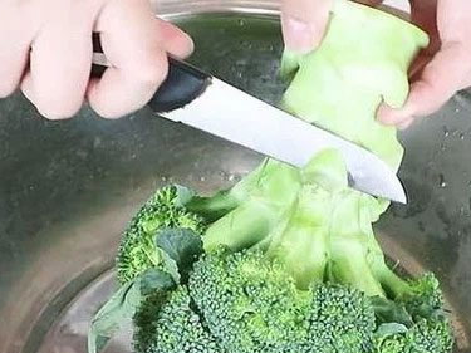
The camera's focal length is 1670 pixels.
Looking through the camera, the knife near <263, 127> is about 77.4 centimeters away.
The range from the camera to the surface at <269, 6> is 88.4 centimeters.
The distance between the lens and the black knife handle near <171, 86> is 74.8 centimeters.
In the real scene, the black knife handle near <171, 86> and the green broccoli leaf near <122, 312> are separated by 12.8 centimeters, point to point.
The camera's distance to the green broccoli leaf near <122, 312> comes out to 81.7 centimeters.
